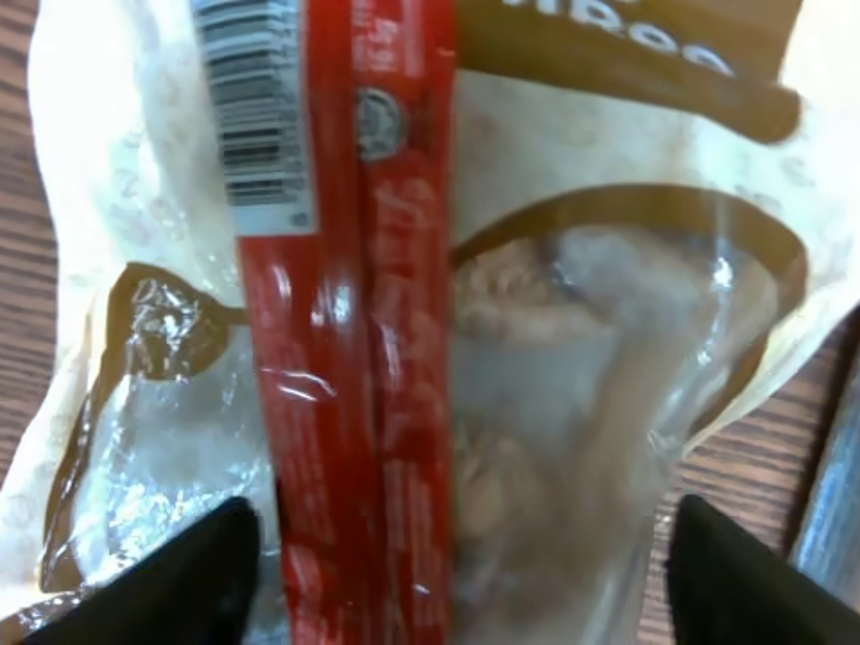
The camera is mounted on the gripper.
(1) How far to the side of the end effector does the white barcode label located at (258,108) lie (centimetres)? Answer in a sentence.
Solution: Compared with the fingertips, the white barcode label located at (258,108) sits off to the side by 2.2 centimetres to the left.
